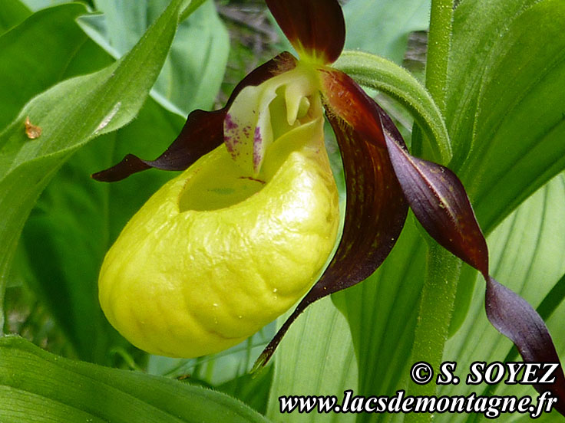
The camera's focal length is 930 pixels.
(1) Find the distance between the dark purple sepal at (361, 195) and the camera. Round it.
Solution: about 0.13 metres
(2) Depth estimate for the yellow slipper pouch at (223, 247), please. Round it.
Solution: about 0.11 metres
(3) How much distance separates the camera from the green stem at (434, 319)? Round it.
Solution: about 0.13 metres
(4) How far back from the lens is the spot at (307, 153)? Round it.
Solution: about 0.13 metres
